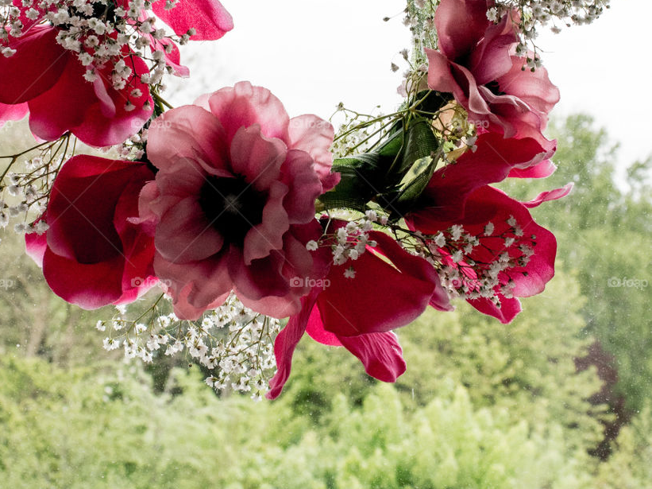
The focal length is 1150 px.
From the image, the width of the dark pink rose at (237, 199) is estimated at 8.4 cm.
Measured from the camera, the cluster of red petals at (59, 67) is 47.5 cm away.
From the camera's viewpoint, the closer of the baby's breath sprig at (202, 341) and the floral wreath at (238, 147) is the floral wreath.
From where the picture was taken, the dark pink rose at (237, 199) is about 45.5 cm away.
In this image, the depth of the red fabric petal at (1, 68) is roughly 46.5 cm.
